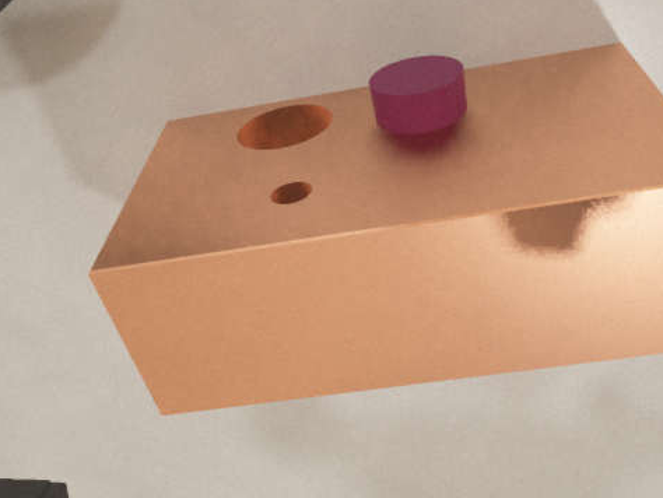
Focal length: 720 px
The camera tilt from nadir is 35°.
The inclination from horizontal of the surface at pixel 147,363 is 0°.
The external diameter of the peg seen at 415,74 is 24 mm.
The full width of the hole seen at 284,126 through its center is 27 mm.
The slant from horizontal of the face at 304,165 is 90°.
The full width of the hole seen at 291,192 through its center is 10 mm.
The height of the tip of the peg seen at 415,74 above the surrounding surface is 10 mm.
